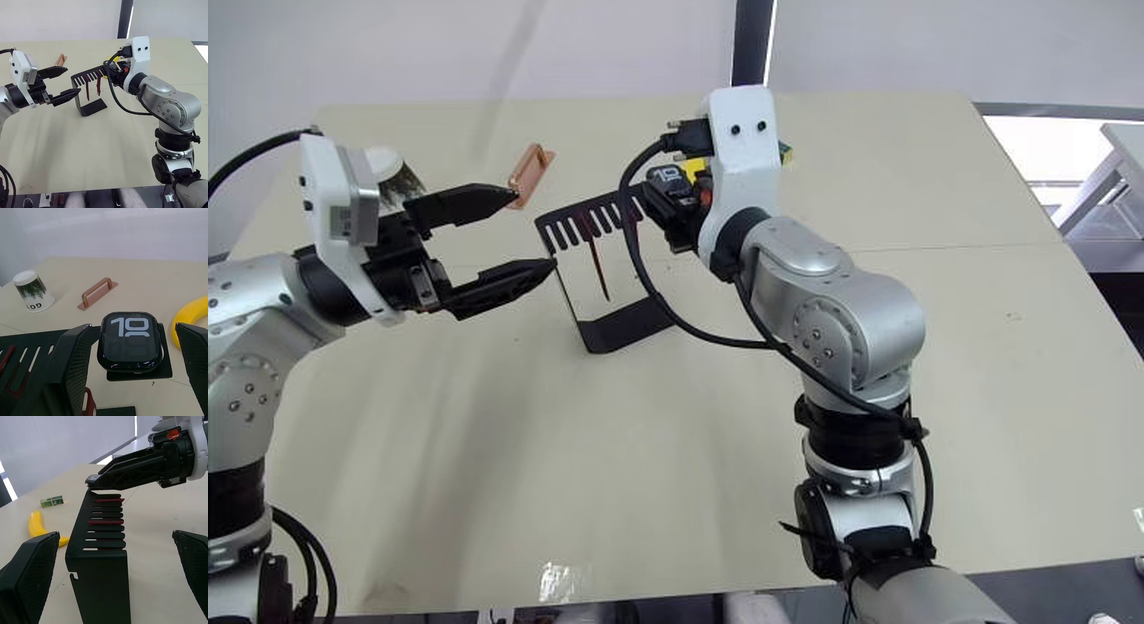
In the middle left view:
Tell me the width of the paper cup near (33, 291) in the real world. Tell me briefly.
=> From the image, the width of the paper cup near (33, 291) is estimated at 6.4 cm.
Length of the paper cup near (33, 291) (longest side)? Tell me briefly.
=> The maximum extent of the paper cup near (33, 291) is roughly 11.3 cm.
